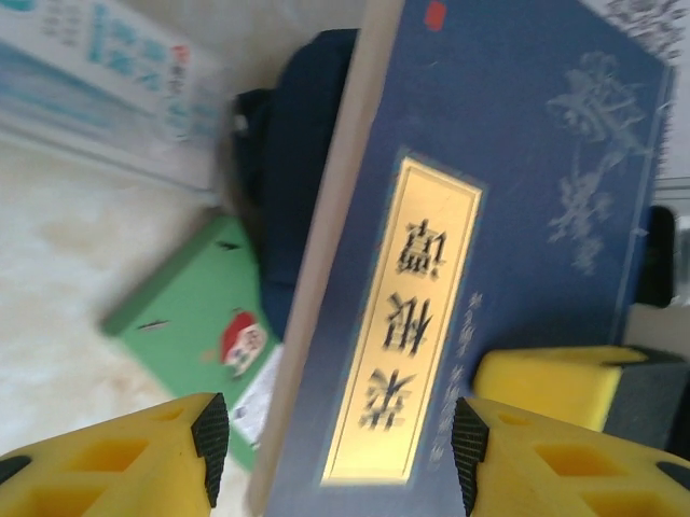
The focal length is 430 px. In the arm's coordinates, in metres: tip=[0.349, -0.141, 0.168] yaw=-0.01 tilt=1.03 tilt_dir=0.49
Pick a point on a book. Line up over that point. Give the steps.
Book: at (480, 218)
Spot straight below the gripper: (45, 333)
Error right in the image ≈ 0.059 m
Error up in the image ≈ 0.048 m
Image right, in the arm's axes = (cos(yaw), sin(yaw)) = (cos(-0.01), sin(-0.01)) = (1.000, -0.010)
Image up, in the arm's axes = (-sin(yaw), cos(yaw)) = (0.010, 1.000)
Move = error right × image right + error up × image up = 0.059 × (1.000, -0.010) + 0.048 × (0.010, 1.000) = (0.059, 0.047) m
Goal = tip + move = (0.349, -0.141) + (0.059, 0.047) = (0.408, -0.094) m
Distance to move = √(0.059² + 0.047²) = 0.075 m
Lined up already (within 0.02 m)? 0.075 ≥ 0.02, so no
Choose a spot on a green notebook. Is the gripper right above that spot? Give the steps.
Green notebook: at (192, 323)
Spot straight below the gripper: (45, 333)
Error right in the image ≈ 0.062 m
Error up in the image ≈ -0.002 m
Image right, in the arm's axes = (cos(yaw), sin(yaw)) = (cos(-0.01), sin(-0.01)) = (1.000, -0.010)
Image up, in the arm's axes = (-sin(yaw), cos(yaw)) = (0.010, 1.000)
Move = error right × image right + error up × image up = 0.062 × (1.000, -0.010) + (-0.002) × (0.010, 1.000) = (0.062, -0.003) m
Goal = tip + move = (0.349, -0.141) + (0.062, -0.003) = (0.411, -0.144) m
Distance to move = √(0.062² + (-0.003)²) = 0.062 m
Lined up (within 0.02 m)? 0.062 ≥ 0.02, so no
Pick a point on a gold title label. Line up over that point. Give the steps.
Gold title label: at (432, 218)
Spot straight below the gripper: (45, 333)
Error right in the image ≈ 0.044 m
Error up in the image ≈ 0.046 m
Image right, in the arm's axes = (cos(yaw), sin(yaw)) = (cos(-0.01), sin(-0.01)) = (1.000, -0.010)
Image up, in the arm's axes = (-sin(yaw), cos(yaw)) = (0.010, 1.000)
Move = error right × image right + error up × image up = 0.044 × (1.000, -0.010) + 0.046 × (0.010, 1.000) = (0.044, 0.046) m
Goal = tip + move = (0.349, -0.141) + (0.044, 0.046) = (0.393, -0.095) m
Distance to move = √(0.044² + 0.046²) = 0.064 m
Lined up already (within 0.02 m)? 0.064 ≥ 0.02, so no
